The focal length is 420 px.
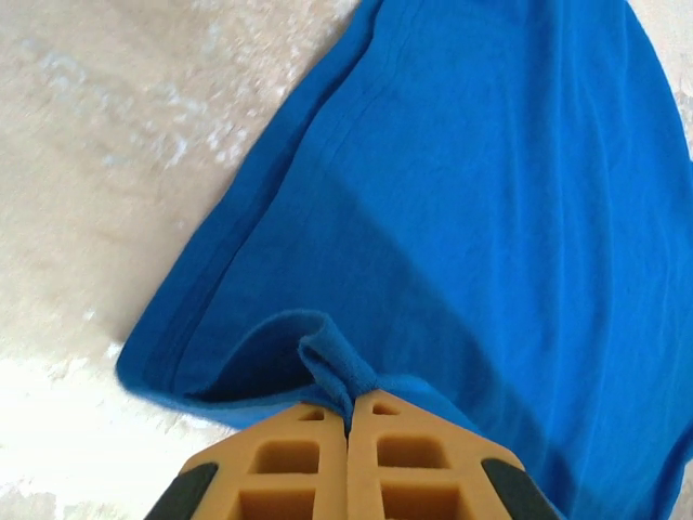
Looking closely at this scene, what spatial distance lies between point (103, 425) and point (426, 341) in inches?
6.16

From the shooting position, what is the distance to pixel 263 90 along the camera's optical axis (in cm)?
16.5

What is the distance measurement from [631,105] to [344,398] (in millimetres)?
328

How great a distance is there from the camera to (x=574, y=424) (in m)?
0.322

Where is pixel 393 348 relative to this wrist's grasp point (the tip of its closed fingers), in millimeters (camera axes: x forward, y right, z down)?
(128, 26, 13)

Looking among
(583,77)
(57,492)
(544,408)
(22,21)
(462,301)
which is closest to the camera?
(22,21)

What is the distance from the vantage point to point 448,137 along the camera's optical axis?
213 mm

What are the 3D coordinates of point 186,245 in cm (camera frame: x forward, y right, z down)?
(16.0, -5.9, -0.5)

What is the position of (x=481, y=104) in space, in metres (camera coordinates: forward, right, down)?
(0.221, 0.073, -0.080)

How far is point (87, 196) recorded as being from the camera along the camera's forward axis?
14.0 centimetres

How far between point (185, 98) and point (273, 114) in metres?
0.034

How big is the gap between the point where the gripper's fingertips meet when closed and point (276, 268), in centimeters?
9.5

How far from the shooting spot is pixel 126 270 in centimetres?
15.1

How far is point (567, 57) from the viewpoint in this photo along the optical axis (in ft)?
0.815

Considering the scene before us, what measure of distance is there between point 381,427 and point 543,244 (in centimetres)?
22.5

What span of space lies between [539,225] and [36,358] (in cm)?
25.8

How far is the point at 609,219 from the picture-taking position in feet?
0.977

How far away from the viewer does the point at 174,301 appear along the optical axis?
0.529 feet

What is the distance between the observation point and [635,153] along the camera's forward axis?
12.43 inches

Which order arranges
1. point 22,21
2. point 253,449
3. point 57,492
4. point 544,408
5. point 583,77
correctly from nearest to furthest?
point 253,449
point 22,21
point 57,492
point 583,77
point 544,408

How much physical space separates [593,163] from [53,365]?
12.55 inches

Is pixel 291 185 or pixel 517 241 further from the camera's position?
pixel 517 241

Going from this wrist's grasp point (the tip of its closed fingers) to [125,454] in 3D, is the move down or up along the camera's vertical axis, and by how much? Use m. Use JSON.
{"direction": "down", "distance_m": 0.042}

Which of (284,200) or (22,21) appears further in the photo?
(284,200)

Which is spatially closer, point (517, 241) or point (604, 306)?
point (517, 241)

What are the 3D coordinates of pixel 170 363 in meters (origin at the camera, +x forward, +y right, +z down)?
(0.163, -0.067, 0.041)

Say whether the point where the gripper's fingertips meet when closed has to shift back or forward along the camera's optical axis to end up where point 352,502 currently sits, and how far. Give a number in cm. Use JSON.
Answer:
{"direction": "back", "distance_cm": 3.9}
